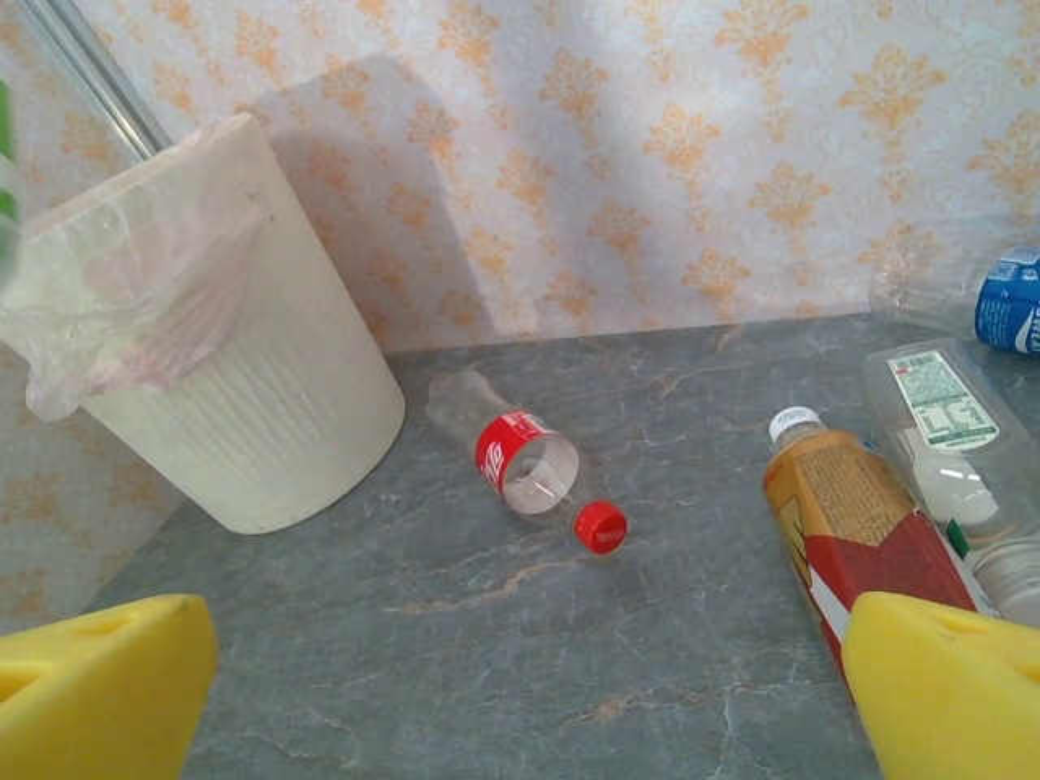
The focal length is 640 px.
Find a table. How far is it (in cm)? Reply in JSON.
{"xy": [488, 650], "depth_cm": 39.0}
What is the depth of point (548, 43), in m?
0.48
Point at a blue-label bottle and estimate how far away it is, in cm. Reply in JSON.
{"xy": [1011, 301], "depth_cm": 37.6}
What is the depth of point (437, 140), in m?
0.57
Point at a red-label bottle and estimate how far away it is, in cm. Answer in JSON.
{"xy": [524, 460], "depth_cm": 42.8}
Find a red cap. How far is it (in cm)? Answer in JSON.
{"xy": [602, 525], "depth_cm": 37.9}
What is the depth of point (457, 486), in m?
0.53
